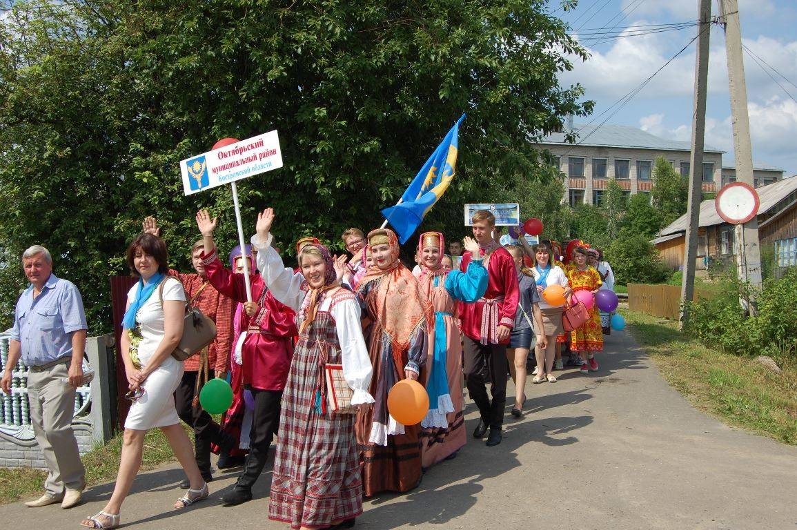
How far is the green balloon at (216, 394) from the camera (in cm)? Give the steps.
Edge pixels: (216, 377), (216, 415)
Actual span ≈ 25.7 cm
Span in the image = 415 - 377 = 38 px
Focal length ≈ 670 px
Depth = focal length × actual span / span in the image = 670 × 25.7 / 38 = 453.1 cm
